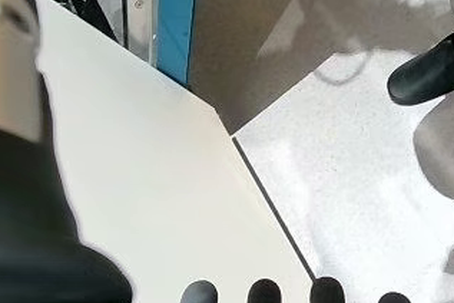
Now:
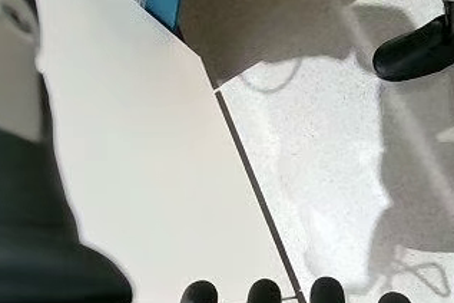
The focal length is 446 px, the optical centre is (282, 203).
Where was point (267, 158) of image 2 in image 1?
[292, 198]
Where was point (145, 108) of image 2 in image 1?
[171, 165]
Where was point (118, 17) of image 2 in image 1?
[134, 80]
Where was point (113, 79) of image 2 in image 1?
[138, 141]
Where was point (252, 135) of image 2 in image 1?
[274, 177]
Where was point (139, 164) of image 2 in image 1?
[174, 223]
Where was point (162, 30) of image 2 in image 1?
[173, 86]
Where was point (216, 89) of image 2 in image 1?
[232, 135]
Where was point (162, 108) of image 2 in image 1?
[187, 163]
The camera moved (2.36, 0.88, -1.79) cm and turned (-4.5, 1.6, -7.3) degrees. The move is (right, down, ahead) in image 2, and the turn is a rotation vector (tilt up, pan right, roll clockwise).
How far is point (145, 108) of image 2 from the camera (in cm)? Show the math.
Match in image 1: (171, 165)
Lens distortion: small
Corrected for the turn = (171, 165) rotated by (4.5, -1.6, 7.3) degrees = (164, 114)
Disparity in x = 164 - 145 = 19 px
Pixels from centre = 164 - 282 = -118 px
Depth = (focal length * move right - pixels from centre * move ahead) / disparity = (446 * 2.36 - (-118) * (-1.79)) / 19 = (1052.56 - 211.22) / 19 = 841.34 / 19 = 44.3 cm
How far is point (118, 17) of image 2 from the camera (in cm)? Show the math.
Match in image 1: (134, 80)
Lens distortion: too large to triangulate
Depth by eye ~ 49.2 cm
